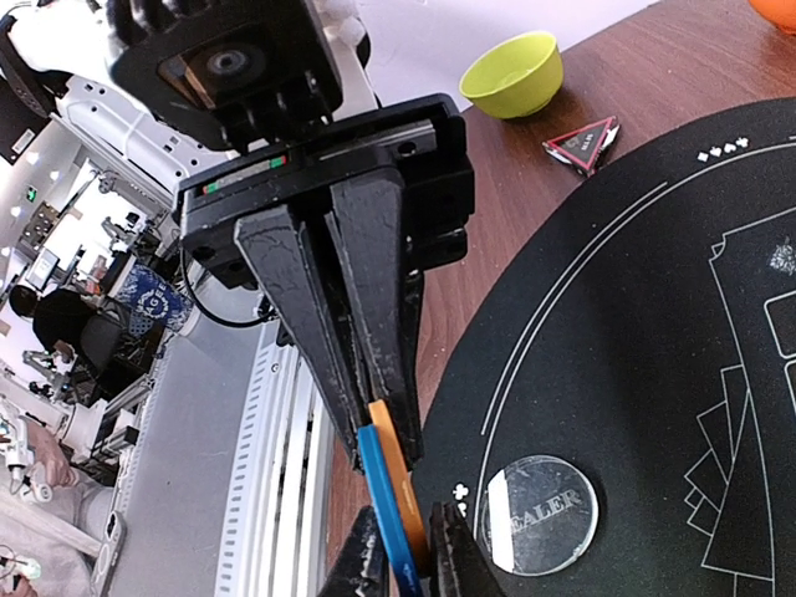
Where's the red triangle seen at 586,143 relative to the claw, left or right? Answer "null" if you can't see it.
right

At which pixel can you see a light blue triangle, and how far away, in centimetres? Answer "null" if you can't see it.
null

